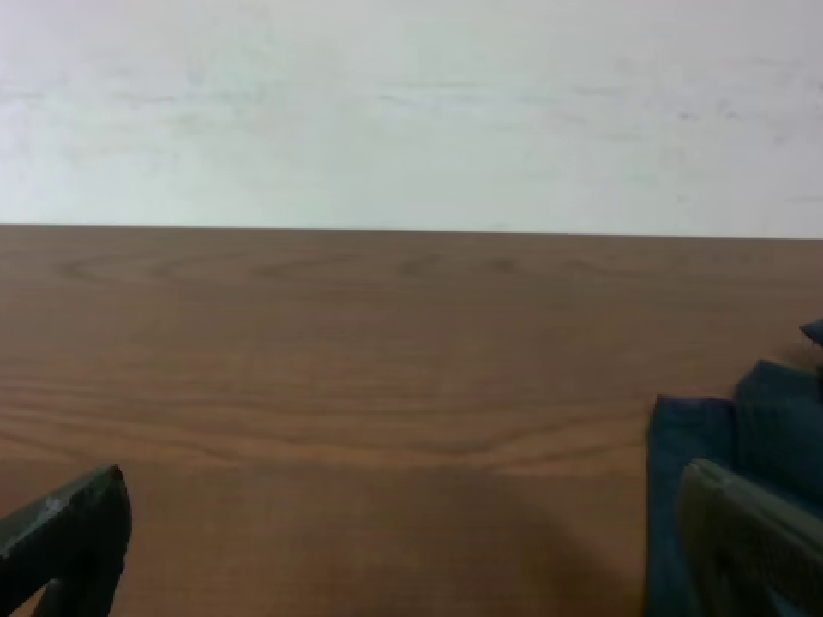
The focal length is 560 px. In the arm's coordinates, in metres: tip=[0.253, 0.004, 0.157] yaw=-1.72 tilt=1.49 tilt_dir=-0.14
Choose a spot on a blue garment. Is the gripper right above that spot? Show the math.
Blue garment: at (808, 443)
Where the gripper would land: below the picture
Error right in the picture ≈ 0.217 m
Error up in the picture ≈ 0.160 m
Picture right, in the arm's axes = (cos(yaw), sin(yaw)) = (cos(-1.72), sin(-1.72)) = (-0.149, -0.989)
Picture up, in the arm's axes = (-sin(yaw), cos(yaw)) = (0.989, -0.149)
Move = error right · picture right + error up · picture up = 0.217 · (-0.149, -0.989) + 0.160 · (0.989, -0.149) = (0.126, -0.238) m
Goal = tip + move = (0.253, 0.004) + (0.126, -0.238) = (0.379, -0.234) m
Length of the move = √(0.126² + (-0.238)²) = 0.269 m
Lined up (within 0.02 m)? 0.269 ≥ 0.02, so no
